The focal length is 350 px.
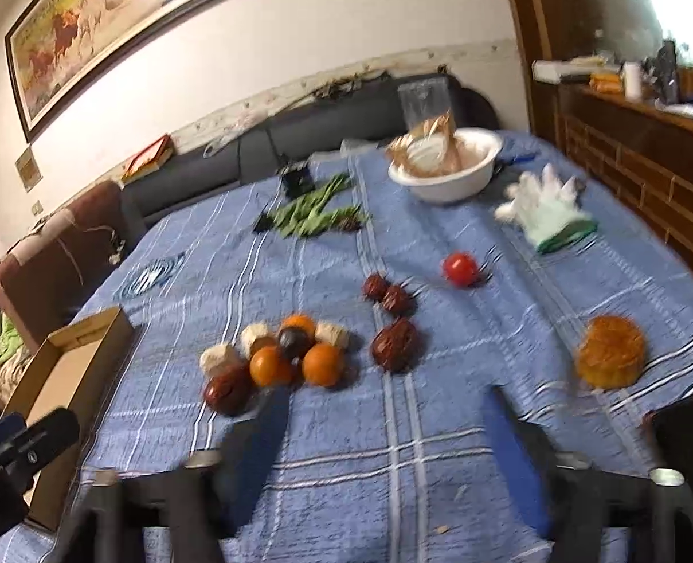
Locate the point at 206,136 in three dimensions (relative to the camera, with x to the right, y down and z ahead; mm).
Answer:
(-739, -749, 1614)

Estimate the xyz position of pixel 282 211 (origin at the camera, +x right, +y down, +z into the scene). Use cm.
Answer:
(-10.2, -10.9, 54.2)

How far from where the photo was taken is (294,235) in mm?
481

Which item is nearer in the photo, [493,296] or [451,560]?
[451,560]

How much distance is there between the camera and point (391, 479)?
6.69 inches

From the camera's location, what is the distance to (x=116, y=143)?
165.3cm

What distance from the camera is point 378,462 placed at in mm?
182

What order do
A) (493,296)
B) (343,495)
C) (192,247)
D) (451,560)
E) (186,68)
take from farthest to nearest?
(186,68) → (192,247) → (493,296) → (343,495) → (451,560)

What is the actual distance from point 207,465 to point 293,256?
0.363 m

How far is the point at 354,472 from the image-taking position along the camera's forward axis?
181mm

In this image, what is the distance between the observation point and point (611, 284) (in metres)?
0.228

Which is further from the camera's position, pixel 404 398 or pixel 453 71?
pixel 453 71

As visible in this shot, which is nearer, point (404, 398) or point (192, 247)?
point (404, 398)

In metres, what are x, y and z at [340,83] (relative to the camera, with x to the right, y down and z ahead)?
(-0.046, -0.888, 1.404)

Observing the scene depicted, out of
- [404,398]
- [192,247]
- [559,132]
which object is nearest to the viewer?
[404,398]

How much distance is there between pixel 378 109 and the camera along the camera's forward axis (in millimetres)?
1283

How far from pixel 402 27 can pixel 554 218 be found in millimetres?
1456

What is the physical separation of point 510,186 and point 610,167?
0.521m

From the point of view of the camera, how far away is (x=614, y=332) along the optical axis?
0.171m

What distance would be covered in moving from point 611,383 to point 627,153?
0.665 m

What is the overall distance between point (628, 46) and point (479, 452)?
117.0 centimetres

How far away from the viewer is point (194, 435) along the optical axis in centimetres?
24.1

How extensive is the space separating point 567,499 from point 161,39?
2096 mm
